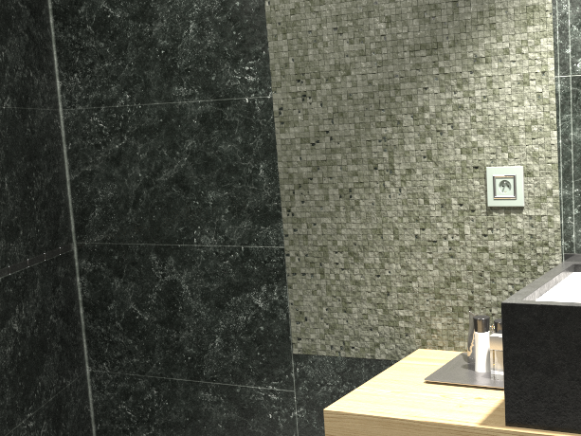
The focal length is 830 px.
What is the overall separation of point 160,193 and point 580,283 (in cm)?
173

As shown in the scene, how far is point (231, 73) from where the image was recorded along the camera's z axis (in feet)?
10.3

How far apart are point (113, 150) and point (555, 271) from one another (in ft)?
6.26

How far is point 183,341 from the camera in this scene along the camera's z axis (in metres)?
3.42

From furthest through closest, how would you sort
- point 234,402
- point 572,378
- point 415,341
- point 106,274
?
point 106,274 > point 234,402 > point 415,341 > point 572,378

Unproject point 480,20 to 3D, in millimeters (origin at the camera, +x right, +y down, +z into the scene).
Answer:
(599, -629, 2581)

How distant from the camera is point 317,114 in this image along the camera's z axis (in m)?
2.95

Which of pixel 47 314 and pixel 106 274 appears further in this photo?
pixel 106 274

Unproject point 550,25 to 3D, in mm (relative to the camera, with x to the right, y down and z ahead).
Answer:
(791, -594, 2456)

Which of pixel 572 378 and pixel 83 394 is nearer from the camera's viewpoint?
pixel 572 378

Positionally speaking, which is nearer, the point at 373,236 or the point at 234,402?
the point at 373,236

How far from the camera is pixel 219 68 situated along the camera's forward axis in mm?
3162

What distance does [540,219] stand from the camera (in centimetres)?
254

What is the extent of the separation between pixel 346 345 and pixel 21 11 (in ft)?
5.67

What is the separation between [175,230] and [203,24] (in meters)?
0.80

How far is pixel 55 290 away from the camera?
3.46 m

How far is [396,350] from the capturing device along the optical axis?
2.89 metres

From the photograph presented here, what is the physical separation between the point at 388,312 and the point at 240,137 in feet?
2.80

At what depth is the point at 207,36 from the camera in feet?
10.4

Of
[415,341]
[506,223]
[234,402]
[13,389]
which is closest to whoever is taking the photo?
[506,223]

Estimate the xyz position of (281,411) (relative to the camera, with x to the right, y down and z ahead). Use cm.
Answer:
(-3, 74, 320)

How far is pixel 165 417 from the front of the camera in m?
3.53

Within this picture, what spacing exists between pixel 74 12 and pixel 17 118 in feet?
1.81
